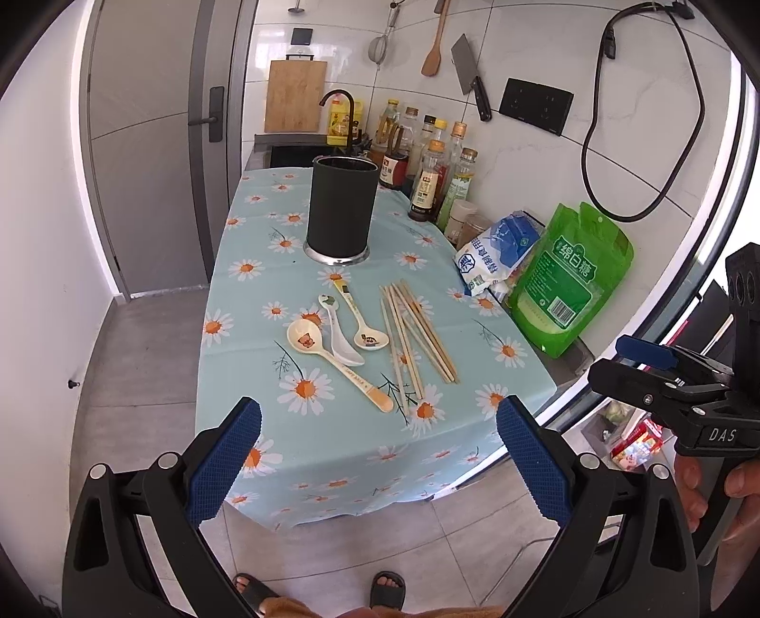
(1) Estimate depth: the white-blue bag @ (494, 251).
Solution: ~49.1 cm
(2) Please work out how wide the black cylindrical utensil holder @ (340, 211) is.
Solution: ~10.3 cm
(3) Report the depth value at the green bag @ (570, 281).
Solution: ~37.1 cm
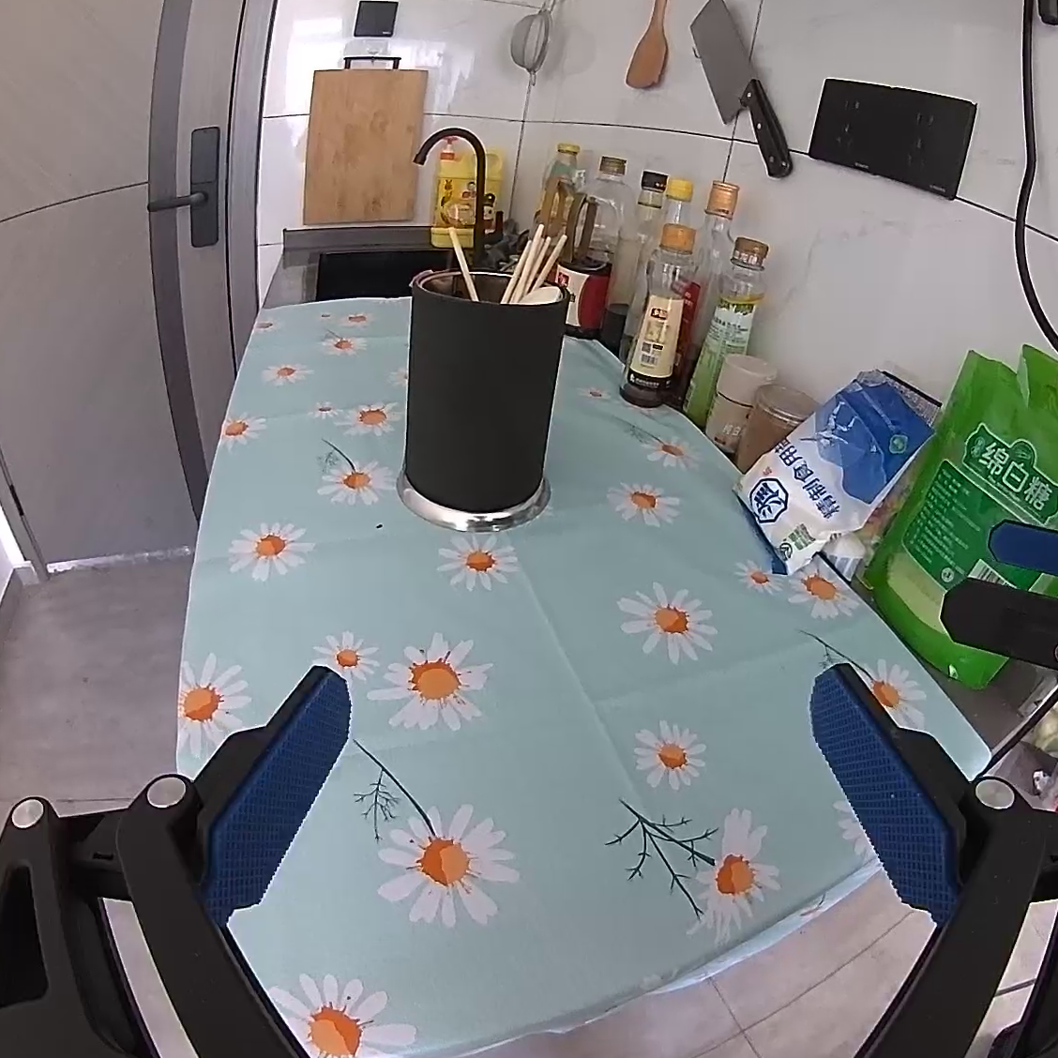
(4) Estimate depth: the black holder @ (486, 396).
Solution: ~36.2 cm
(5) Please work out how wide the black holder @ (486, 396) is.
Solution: ~10.0 cm
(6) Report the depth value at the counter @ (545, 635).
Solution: ~34.2 cm
